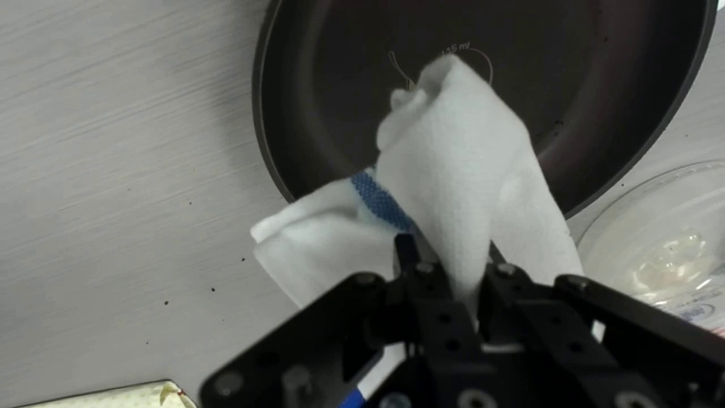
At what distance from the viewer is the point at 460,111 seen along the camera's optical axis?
6.00 inches

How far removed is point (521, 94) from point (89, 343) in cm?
53.0

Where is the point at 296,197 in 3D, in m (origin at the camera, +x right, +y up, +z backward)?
(-0.052, 0.006, -0.324)

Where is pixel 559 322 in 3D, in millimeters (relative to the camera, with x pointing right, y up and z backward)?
(46, -28, -98)

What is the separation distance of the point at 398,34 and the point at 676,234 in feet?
1.21

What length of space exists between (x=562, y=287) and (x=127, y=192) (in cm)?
35.2

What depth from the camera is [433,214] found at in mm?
146

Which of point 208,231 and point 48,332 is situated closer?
point 208,231

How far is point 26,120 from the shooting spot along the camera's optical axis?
0.30 m

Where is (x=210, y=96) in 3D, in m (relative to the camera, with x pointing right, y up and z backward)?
(-0.115, 0.082, -0.313)

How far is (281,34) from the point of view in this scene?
10.34 inches

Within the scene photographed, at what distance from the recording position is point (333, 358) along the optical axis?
0.10m

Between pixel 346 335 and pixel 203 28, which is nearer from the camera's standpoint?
pixel 346 335

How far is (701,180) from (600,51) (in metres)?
0.21

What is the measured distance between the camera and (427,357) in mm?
86

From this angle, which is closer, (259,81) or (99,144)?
(259,81)

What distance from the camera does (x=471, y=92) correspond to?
6.15 inches

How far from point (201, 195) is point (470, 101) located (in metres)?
0.28

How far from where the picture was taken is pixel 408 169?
156 mm

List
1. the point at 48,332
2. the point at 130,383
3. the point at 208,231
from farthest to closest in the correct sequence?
the point at 130,383 → the point at 48,332 → the point at 208,231

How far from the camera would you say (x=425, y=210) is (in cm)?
14.9

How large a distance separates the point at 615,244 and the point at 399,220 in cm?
35.6

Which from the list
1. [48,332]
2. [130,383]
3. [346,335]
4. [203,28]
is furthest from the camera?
[130,383]
